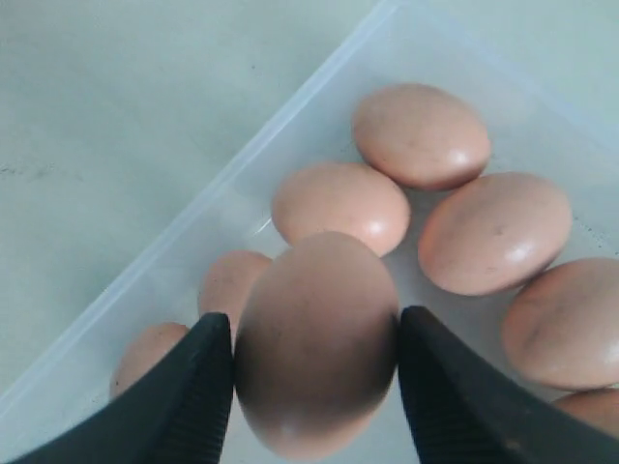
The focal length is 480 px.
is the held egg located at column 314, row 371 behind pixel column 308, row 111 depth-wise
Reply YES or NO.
NO
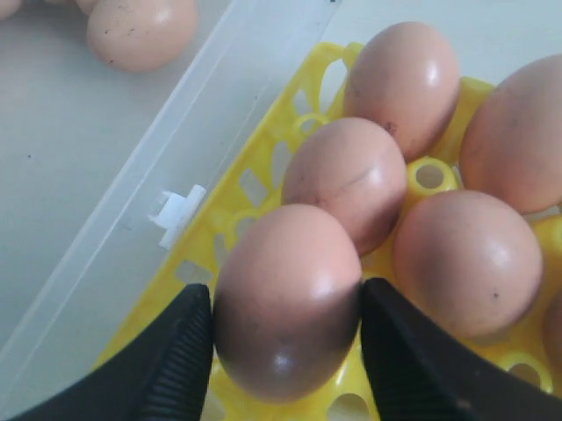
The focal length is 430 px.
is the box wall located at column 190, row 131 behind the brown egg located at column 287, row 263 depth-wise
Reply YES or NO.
YES
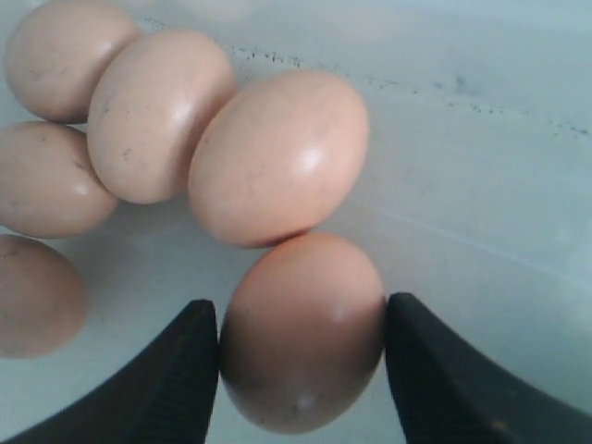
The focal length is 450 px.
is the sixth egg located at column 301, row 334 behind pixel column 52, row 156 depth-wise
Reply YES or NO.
NO
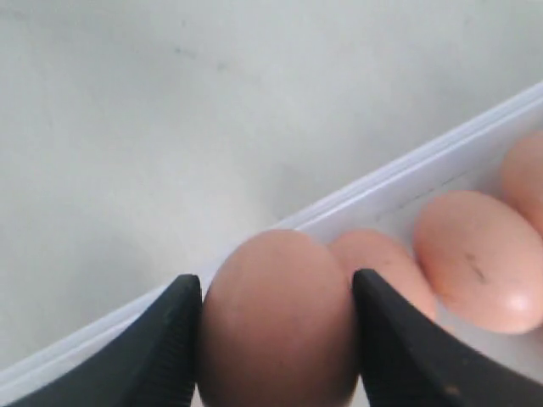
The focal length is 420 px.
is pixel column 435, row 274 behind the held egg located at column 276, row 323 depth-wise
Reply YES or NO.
YES
